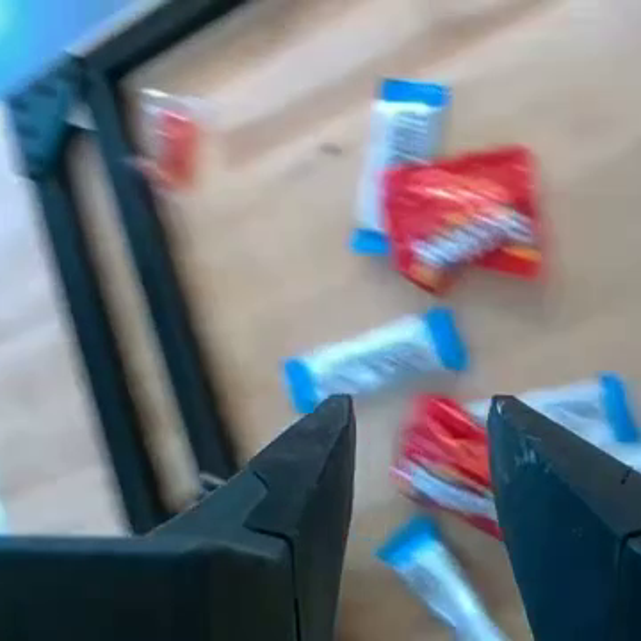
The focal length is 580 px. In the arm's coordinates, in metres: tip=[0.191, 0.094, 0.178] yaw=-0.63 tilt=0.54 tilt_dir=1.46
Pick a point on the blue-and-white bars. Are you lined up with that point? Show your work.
Blue-and-white bars: at (376, 358)
Spot straight below the gripper: (505, 404)
Gap right in the picture ≈ -0.066 m
Gap up in the picture ≈ 0.024 m
Picture right, in the arm's axes = (cos(yaw), sin(yaw)) = (cos(-0.63), sin(-0.63)) = (0.808, -0.589)
Picture up, in the arm's axes = (-sin(yaw), cos(yaw)) = (0.589, 0.808)
Move = gap right * picture right + gap up * picture up = -0.066 * (0.808, -0.589) + 0.024 * (0.589, 0.808) = (-0.039, 0.058) m
New position = tip + move = (0.191, 0.094) + (-0.039, 0.058) = (0.152, 0.152) m
Distance to move = sqrt((-0.039)^2 + 0.058^2) = 0.070 m
Lined up (within 0.02 m)? 0.070 >= 0.02, so no
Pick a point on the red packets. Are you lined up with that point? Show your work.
Red packets: at (463, 218)
Spot straight below the gripper: (505, 404)
Gap right in the picture ≈ -0.017 m
Gap up in the picture ≈ 0.095 m
Picture right, in the arm's axes = (cos(yaw), sin(yaw)) = (cos(-0.63), sin(-0.63)) = (0.808, -0.589)
Picture up, in the arm's axes = (-sin(yaw), cos(yaw)) = (0.589, 0.808)
Move = gap right * picture right + gap up * picture up = -0.017 * (0.808, -0.589) + 0.095 * (0.589, 0.808) = (0.042, 0.087) m
New position = tip + move = (0.191, 0.094) + (0.042, 0.087) = (0.233, 0.181) m
Distance to move = sqrt(0.042^2 + 0.087^2) = 0.097 m
Lined up (within 0.02 m)? 0.097 >= 0.02, so no
